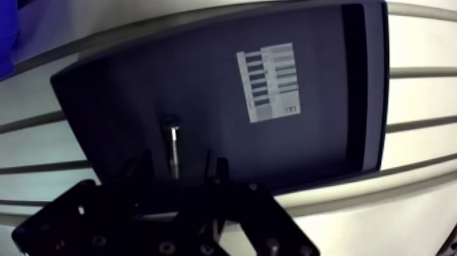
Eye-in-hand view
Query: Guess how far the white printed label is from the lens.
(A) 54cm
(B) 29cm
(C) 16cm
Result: C
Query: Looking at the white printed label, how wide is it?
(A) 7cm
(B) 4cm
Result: B
